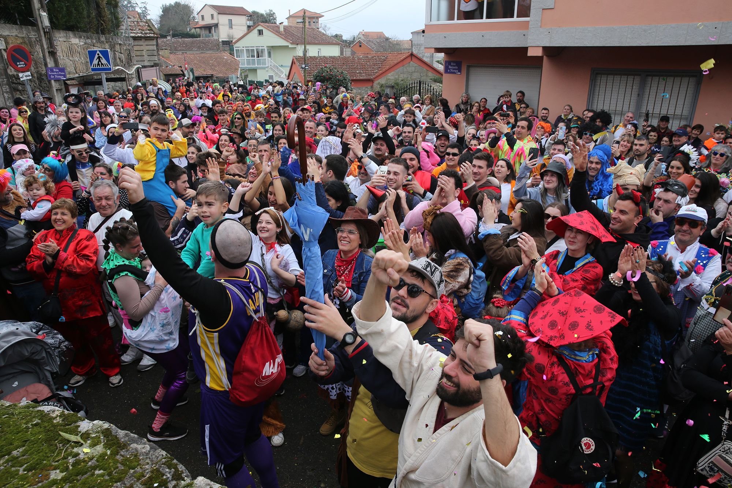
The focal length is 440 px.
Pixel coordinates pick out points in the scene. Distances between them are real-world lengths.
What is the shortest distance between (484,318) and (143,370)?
4145 mm

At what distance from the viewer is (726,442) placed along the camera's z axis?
8.68ft

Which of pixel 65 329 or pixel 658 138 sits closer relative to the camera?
pixel 65 329

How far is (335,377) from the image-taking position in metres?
2.53

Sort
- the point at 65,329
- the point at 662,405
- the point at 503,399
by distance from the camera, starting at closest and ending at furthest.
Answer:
1. the point at 503,399
2. the point at 662,405
3. the point at 65,329

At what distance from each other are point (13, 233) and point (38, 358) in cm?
203

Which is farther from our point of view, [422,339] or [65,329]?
[65,329]

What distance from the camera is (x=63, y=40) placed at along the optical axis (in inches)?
855

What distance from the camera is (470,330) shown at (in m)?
1.61

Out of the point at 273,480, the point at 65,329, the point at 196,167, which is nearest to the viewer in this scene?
the point at 273,480

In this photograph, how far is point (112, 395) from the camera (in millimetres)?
4527

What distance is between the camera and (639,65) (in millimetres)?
13102

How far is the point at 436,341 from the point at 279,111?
467 inches

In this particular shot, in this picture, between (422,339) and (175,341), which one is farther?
(175,341)

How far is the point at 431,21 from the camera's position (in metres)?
18.6

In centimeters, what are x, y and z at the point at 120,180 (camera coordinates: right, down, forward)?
(-111, -29, 198)

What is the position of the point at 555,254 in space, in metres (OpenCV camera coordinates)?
(1.62, 0.09, 3.76)

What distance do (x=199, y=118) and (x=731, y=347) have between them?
11.3 m

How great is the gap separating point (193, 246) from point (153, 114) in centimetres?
1049

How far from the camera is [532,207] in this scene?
4133 mm

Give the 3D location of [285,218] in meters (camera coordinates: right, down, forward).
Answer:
(-0.77, -0.24, 4.18)

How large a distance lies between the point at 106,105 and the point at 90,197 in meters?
10.3

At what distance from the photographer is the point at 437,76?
32.8 m
